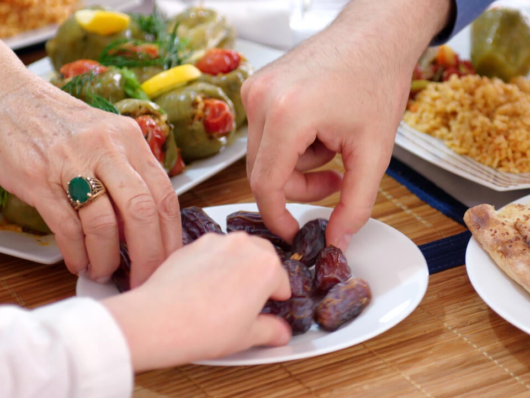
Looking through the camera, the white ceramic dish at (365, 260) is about 65.4 cm away.
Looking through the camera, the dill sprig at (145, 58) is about 89.5 cm away.
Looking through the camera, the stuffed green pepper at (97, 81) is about 80.3 cm away.
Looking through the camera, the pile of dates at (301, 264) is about 62.2 cm away.
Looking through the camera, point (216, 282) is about 53.7 cm away.
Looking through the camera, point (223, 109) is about 82.6 cm away.
